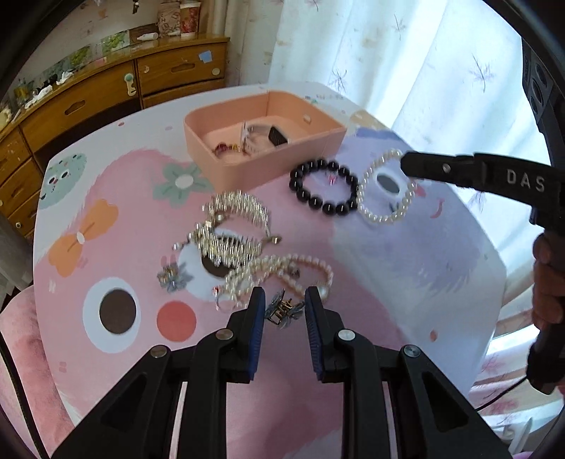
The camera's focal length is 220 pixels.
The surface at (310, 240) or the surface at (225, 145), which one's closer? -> the surface at (310, 240)
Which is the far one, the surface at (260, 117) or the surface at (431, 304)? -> the surface at (260, 117)
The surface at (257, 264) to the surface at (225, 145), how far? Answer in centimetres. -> approx. 15.5 centimetres
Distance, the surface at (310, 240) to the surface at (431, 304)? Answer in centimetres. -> approx. 16.0 centimetres
